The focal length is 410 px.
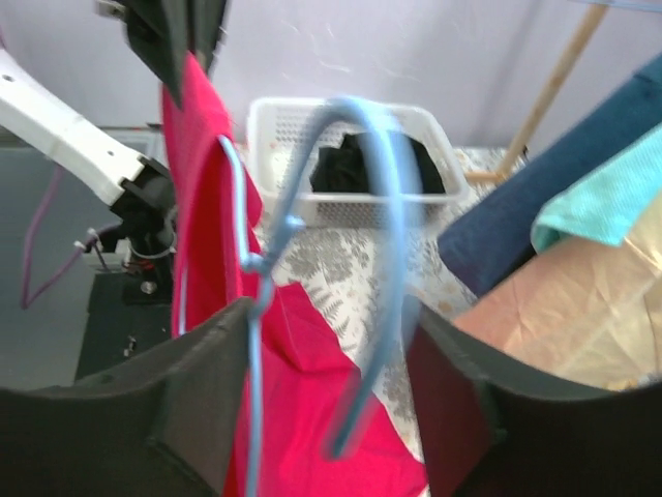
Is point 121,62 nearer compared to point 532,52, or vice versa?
point 121,62

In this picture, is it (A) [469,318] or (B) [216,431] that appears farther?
(A) [469,318]

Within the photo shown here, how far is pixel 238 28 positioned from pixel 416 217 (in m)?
0.442

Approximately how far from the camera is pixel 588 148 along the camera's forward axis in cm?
28.5

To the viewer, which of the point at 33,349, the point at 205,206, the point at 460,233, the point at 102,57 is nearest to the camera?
the point at 205,206

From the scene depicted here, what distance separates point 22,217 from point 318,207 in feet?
1.520

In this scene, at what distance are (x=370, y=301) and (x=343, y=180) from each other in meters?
0.185

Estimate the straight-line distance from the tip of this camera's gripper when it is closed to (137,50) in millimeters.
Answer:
213

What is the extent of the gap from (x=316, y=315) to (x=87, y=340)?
0.299 meters

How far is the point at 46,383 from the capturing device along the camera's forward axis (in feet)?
1.577

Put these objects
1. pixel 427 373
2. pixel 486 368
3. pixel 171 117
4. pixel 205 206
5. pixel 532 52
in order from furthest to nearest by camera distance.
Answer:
pixel 532 52
pixel 171 117
pixel 205 206
pixel 427 373
pixel 486 368

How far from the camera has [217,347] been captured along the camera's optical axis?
0.099 m

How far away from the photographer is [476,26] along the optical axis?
0.739 meters

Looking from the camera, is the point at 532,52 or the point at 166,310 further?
the point at 532,52

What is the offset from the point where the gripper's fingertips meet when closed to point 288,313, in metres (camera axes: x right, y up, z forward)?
(-0.057, -0.062, 0.402)

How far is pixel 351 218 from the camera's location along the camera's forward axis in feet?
2.210

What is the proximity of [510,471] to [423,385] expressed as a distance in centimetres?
4.9

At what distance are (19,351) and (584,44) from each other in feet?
2.972

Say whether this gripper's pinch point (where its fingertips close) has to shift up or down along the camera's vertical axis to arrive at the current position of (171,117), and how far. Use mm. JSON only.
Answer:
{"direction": "up", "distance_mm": 103}

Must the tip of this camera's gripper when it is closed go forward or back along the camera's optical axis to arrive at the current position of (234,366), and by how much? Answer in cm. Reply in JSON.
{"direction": "back", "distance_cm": 3.4}

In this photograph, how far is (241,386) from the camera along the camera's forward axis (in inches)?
4.89

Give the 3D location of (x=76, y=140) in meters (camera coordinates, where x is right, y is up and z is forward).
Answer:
(-0.296, 0.130, 0.465)

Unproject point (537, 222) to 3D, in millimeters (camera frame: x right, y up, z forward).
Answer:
(139, 21, 273)

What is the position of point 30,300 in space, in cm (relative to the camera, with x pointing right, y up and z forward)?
(-40.8, -6.5, 54.4)

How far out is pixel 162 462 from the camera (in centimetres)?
6.9

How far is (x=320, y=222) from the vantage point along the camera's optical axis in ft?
2.229

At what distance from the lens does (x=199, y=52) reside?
0.228 m
